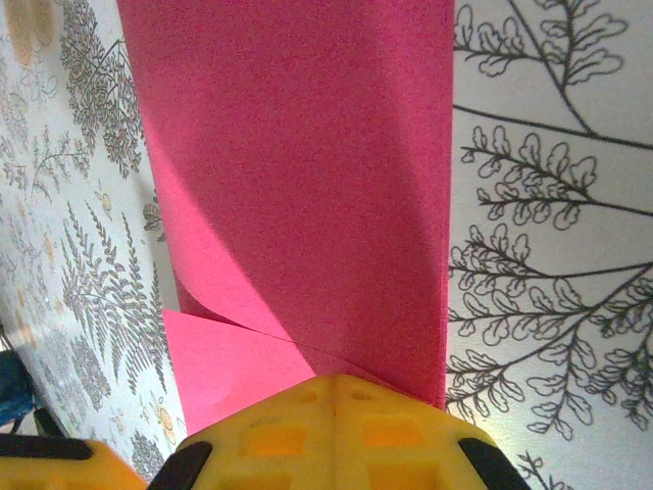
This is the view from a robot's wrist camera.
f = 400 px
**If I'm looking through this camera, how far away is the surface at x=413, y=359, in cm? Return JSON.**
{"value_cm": 7.7}

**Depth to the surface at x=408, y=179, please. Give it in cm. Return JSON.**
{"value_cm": 6.8}

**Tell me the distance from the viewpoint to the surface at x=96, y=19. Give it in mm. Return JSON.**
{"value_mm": 139}

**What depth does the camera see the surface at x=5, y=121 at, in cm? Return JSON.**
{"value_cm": 26.3}

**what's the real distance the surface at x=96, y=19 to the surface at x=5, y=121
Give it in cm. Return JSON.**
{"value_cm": 18.2}

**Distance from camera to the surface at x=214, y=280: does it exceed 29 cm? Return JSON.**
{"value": false}

